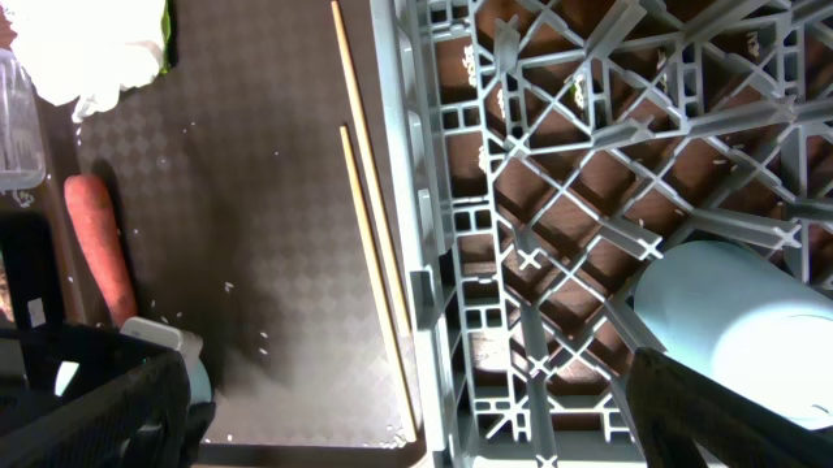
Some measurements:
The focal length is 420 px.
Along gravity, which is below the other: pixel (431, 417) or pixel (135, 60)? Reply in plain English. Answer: Of pixel (431, 417) and pixel (135, 60), pixel (135, 60) is lower.
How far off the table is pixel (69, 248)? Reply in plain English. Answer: Measured up from the table, pixel (69, 248) is at 0 millimetres.
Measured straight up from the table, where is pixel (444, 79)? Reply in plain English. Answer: Measured up from the table, pixel (444, 79) is at 0 millimetres.
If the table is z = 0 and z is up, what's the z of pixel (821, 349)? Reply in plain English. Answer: Measured up from the table, pixel (821, 349) is at 104 millimetres.
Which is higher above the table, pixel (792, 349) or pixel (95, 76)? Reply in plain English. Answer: The one that's higher is pixel (792, 349).
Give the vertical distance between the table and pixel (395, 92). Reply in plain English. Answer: Relative to the table, the height of pixel (395, 92) is 94 millimetres.
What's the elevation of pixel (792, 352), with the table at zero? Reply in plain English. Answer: Measured up from the table, pixel (792, 352) is at 104 millimetres.
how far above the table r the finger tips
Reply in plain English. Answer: The tool tip's height over the table is 204 millimetres.
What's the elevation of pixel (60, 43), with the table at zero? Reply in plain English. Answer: Measured up from the table, pixel (60, 43) is at 39 millimetres.
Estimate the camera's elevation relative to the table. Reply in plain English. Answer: The camera is 290 millimetres above the table.
